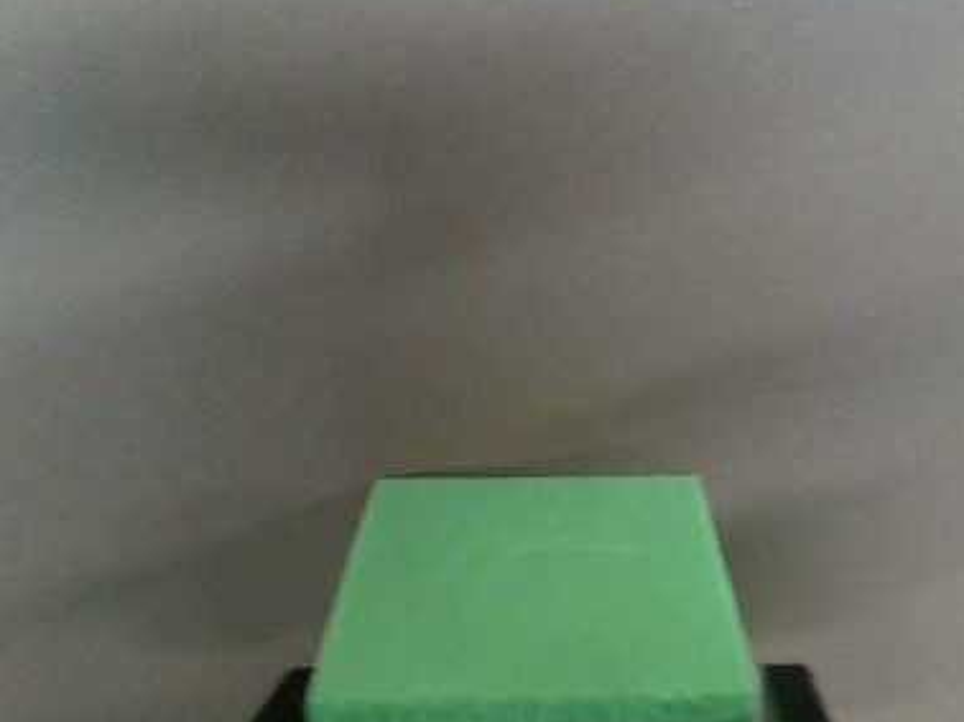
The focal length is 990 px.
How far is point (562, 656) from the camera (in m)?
0.132
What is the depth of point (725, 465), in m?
0.185
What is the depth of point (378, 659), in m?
0.131
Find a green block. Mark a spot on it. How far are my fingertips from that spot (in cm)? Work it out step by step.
Where the fingertips would meet: pixel (550, 700), depth ≈ 16.4 cm
Green block: pixel (534, 705), depth ≈ 12.4 cm
Ahead = object depth − fingertip depth = 12.4 − 16.4 = -4.0 cm
Right of the fingertips ≈ 0.1 cm
Down from the fingertips ≈ -1.4 cm
Straight-line distance = √(ahead² + right² + down²) = √((-4.0)² + 0.1² + (-1.4)²) = 4.2 cm
